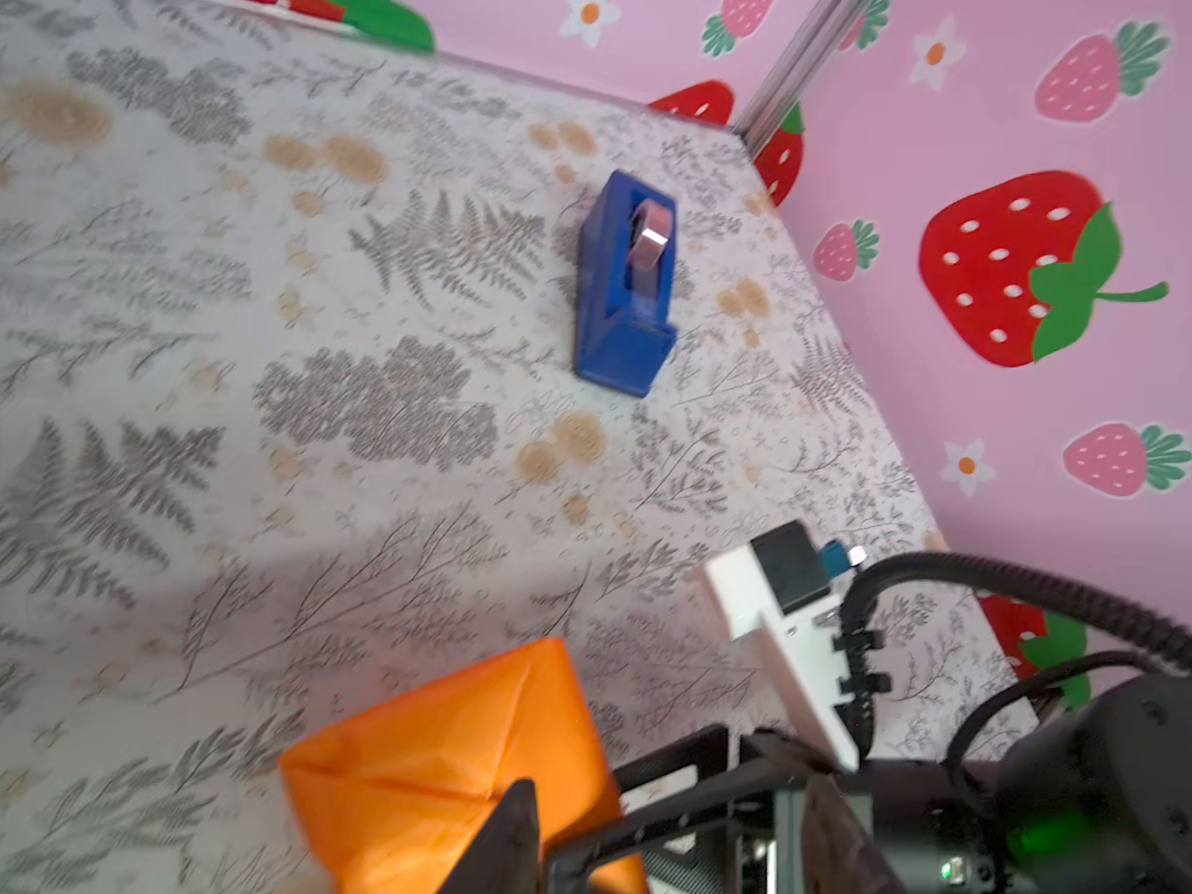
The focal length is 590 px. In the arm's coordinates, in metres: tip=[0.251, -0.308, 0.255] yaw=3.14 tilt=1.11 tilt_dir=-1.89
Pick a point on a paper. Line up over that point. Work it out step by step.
Paper: pixel (423, 767)
Where the gripper would land: (404, 833)
Gap right in the picture ≈ -0.021 m (as if seen from straight overhead; perspective puts the point's pixel right of the landing spot)
Gap up in the picture ≈ 0.013 m
Picture right, in the arm's axes = (cos(yaw), sin(yaw)) = (cos(3.14), sin(3.14)) = (-1.000, 0.002)
Picture up, in the arm's axes = (-sin(yaw), cos(yaw)) = (-0.002, -1.000)
Move = gap right × picture right + gap up × picture up = -0.021 × (-1.000, 0.002) + 0.013 × (-0.002, -1.000) = (0.021, -0.013) m
Target = tip + move = (0.251, -0.308) + (0.021, -0.013) = (0.272, -0.321) m
Length of the move = √(0.021² + (-0.013)²) = 0.025 m
Lined up already (within 0.02 m)? 0.025 ≥ 0.02, so no
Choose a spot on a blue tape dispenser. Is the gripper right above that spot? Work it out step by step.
Blue tape dispenser: pixel (626, 288)
Where the gripper would land: (404, 833)
Gap right in the picture ≈ 0.068 m
Gap up in the picture ≈ 0.311 m
Picture right, in the arm's axes = (cos(yaw), sin(yaw)) = (cos(3.14), sin(3.14)) = (-1.000, 0.002)
Picture up, in the arm's axes = (-sin(yaw), cos(yaw)) = (-0.002, -1.000)
Move = gap right × picture right + gap up × picture up = 0.068 × (-1.000, 0.002) + 0.311 × (-0.002, -1.000) = (-0.069, -0.311) m
Target = tip + move = (0.251, -0.308) + (-0.069, -0.311) = (0.182, -0.619) m
Length of the move = √((-0.069)² + (-0.311)²) = 0.319 m
Lined up (within 0.02 m)? 0.319 ≥ 0.02, so no
